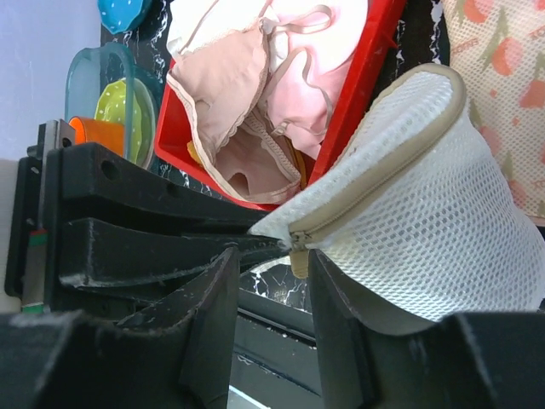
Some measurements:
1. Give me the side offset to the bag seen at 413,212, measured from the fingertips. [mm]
Right by 68 mm.
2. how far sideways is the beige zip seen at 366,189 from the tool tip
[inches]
Right by 1.6 in.
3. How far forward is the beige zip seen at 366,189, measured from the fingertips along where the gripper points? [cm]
Around 1.5 cm.
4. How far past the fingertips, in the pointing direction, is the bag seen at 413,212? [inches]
Around 0.8 in.
